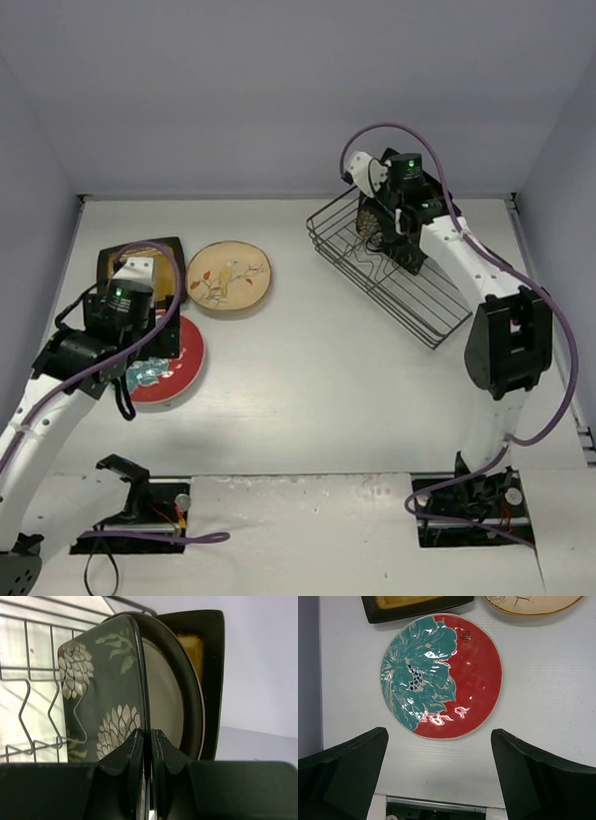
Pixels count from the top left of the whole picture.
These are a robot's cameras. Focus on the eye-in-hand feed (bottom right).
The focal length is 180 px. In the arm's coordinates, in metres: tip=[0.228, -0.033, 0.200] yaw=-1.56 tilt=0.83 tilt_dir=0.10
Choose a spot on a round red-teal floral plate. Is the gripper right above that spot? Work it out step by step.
Round red-teal floral plate: pixel (442, 675)
Going straight down, the gripper lands at: (452, 714)
Offset right in the image ≈ -0.018 m
Offset up in the image ≈ 0.070 m
Image right, in the arm's axes = (cos(yaw), sin(yaw)) = (cos(-1.56), sin(-1.56)) = (0.011, -1.000)
Image up, in the arm's axes = (-sin(yaw), cos(yaw)) = (1.000, 0.011)
Move = offset right × image right + offset up × image up = -0.018 × (0.011, -1.000) + 0.070 × (1.000, 0.011) = (0.070, 0.019) m
New position = tip + move = (0.228, -0.033) + (0.070, 0.019) = (0.298, -0.014) m
Length of the move = √(0.070² + 0.019²) = 0.073 m
Lined up (within 0.02 m)? 0.073 ≥ 0.02, so no
